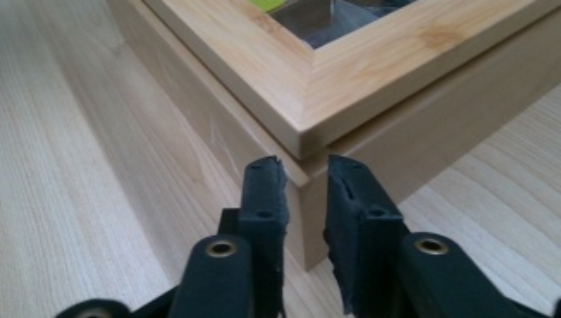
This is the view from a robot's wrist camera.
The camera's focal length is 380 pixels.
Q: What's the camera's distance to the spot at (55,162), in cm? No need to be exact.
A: About 22 cm
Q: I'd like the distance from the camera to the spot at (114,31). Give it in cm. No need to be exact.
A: About 30 cm
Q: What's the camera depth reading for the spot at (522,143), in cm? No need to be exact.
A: About 20 cm
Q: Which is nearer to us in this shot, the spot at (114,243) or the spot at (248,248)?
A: The spot at (248,248)
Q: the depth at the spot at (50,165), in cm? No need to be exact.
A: About 22 cm
